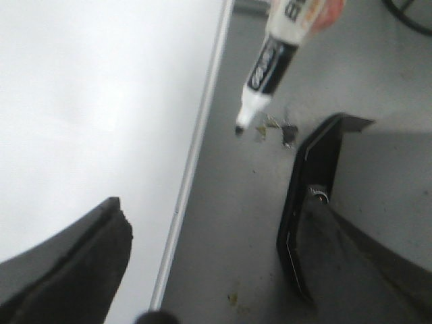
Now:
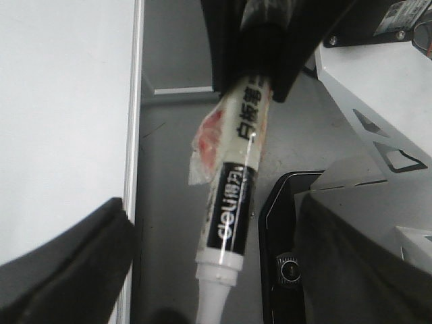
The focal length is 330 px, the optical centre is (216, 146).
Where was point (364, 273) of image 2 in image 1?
on the gripper
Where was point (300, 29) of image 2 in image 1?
moved
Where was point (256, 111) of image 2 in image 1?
moved
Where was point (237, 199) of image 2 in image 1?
moved
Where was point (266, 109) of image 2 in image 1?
moved
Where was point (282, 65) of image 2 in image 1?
moved
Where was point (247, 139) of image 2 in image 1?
moved
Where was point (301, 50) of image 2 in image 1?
moved
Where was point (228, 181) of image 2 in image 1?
moved
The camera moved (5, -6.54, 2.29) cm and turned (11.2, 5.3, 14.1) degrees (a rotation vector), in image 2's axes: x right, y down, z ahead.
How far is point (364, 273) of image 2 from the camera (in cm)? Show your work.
Same point in image 1: it moves with the camera, so can't triangulate
Depth by eye ≈ 7.6 cm
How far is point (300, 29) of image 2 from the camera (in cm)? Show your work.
Same point in image 1: it moved, so can't triangulate
Depth by eye ≈ 10.6 cm
